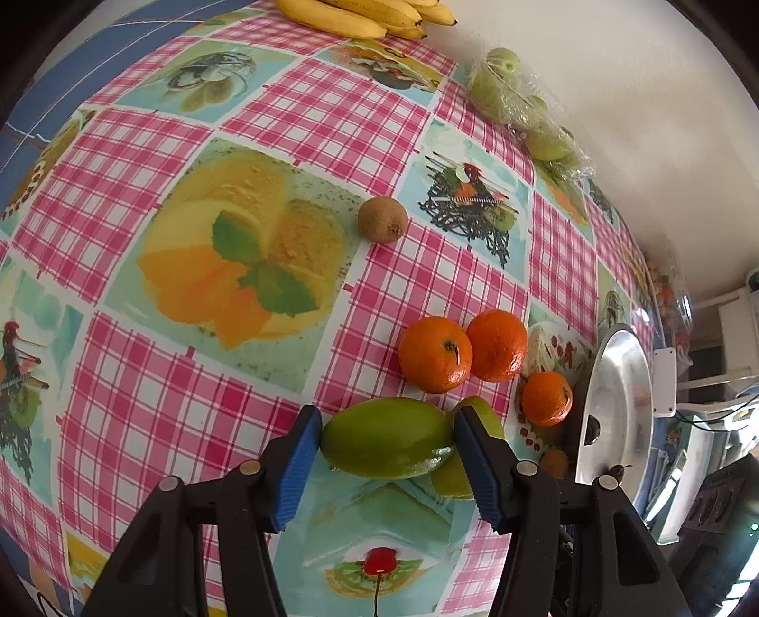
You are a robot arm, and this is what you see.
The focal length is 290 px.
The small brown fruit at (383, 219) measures 1.0 inches across.
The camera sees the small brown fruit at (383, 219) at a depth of 5.3 inches.
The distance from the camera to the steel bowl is 9.4 inches.
